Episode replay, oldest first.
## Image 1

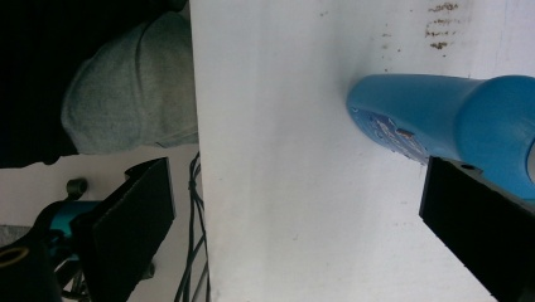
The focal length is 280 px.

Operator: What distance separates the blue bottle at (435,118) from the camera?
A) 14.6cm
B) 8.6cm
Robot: A
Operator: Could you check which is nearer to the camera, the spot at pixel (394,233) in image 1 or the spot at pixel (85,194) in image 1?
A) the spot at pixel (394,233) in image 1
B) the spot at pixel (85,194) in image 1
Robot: A
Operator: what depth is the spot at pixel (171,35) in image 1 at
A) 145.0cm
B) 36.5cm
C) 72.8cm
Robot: B
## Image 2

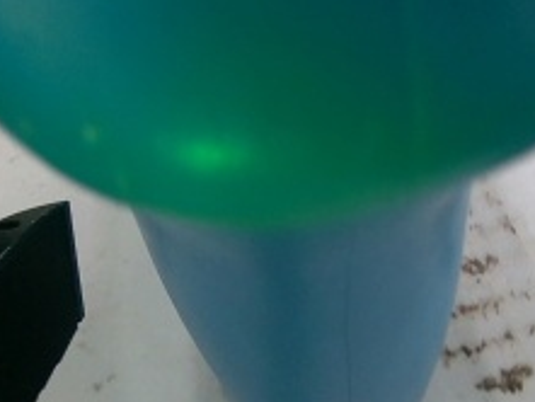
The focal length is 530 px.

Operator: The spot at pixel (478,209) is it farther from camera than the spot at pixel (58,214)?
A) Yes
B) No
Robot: A
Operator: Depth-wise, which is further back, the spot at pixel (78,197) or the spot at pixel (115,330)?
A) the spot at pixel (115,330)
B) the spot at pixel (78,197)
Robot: B
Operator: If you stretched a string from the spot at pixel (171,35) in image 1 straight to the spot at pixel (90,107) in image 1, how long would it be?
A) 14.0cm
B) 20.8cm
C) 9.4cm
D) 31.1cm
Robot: A
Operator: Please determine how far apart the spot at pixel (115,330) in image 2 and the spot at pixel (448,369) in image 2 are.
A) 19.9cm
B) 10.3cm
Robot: B
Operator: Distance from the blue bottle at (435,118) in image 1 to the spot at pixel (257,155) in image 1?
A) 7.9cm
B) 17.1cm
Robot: B
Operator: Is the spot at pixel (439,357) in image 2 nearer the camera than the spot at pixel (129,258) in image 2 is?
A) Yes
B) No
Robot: A
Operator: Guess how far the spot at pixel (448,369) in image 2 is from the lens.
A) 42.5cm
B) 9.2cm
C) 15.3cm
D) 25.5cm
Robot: C
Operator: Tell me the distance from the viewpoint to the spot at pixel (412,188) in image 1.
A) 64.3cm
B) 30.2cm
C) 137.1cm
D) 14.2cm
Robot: B
